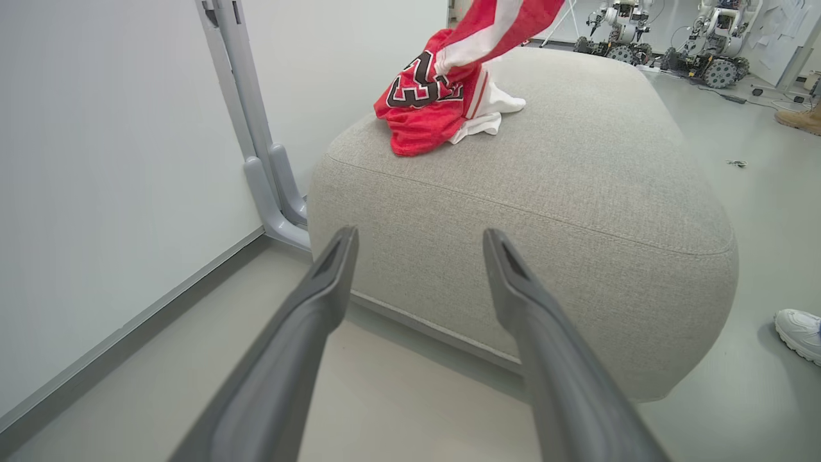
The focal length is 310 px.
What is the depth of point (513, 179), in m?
0.366
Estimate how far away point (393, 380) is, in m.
0.510
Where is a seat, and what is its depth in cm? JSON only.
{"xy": [564, 185], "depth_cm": 35.2}
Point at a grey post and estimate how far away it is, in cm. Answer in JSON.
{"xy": [256, 140], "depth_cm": 63.5}
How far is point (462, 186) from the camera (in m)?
0.374
